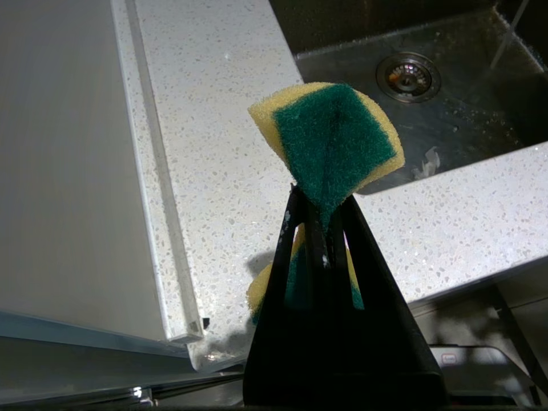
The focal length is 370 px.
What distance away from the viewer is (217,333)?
0.257 meters

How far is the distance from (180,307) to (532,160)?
0.309 metres

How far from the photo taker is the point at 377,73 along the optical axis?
0.654 metres

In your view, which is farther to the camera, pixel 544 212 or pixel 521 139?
pixel 521 139

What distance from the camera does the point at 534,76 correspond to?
625 mm

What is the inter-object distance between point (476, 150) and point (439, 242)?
0.369m

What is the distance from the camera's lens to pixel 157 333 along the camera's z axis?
0.227m

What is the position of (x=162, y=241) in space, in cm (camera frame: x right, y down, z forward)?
(-7.8, 2.5, 26.2)

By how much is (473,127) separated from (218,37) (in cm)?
43.4

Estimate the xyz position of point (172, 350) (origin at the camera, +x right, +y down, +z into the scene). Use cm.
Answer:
(-6.3, 9.0, 23.0)

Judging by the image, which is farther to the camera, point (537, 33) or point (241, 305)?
point (537, 33)

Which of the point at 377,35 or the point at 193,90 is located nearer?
the point at 193,90

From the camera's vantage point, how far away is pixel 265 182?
1.015ft

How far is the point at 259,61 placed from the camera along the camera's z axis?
37.1 centimetres

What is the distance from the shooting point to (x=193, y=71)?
0.366 meters

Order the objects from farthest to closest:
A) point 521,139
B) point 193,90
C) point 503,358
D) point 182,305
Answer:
1. point 503,358
2. point 521,139
3. point 193,90
4. point 182,305

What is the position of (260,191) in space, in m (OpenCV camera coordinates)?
(-0.011, -0.012, 0.306)

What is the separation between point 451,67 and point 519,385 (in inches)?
27.58

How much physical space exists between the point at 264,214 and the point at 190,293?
8.2cm

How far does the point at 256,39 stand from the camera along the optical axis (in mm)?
385

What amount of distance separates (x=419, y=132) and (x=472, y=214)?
0.340 metres

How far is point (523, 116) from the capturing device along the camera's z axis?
591 mm

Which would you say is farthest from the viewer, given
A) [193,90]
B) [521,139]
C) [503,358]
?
[503,358]
